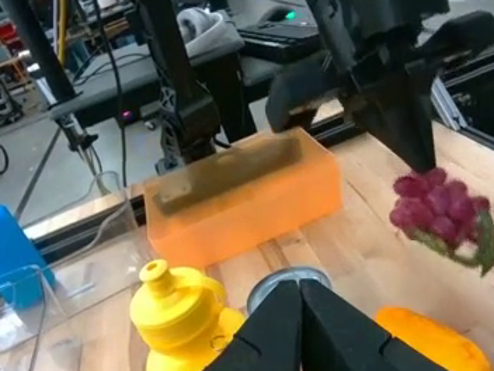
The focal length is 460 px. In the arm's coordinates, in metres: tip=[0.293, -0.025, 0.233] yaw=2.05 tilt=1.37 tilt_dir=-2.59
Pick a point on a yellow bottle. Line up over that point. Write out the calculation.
Yellow bottle: at (187, 323)
Where the gripper would land: below the picture
Error right in the picture ≈ -0.079 m
Error up in the picture ≈ 0.093 m
Picture right, in the arm's axes = (cos(yaw), sin(yaw)) = (cos(2.05), sin(2.05)) = (-0.461, 0.887)
Picture up, in the arm's axes = (-sin(yaw), cos(yaw)) = (-0.887, -0.461)
Move = error right × picture right + error up × picture up = -0.079 × (-0.461, 0.887) + 0.093 × (-0.887, -0.461) = (-0.046, -0.113) m
New position = tip + move = (0.293, -0.025) + (-0.046, -0.113) = (0.247, -0.138) m
Distance to move = √((-0.046)² + (-0.113)²) = 0.122 m
Lined up before moving (within 0.02 m)? 0.122 ≥ 0.02, so no
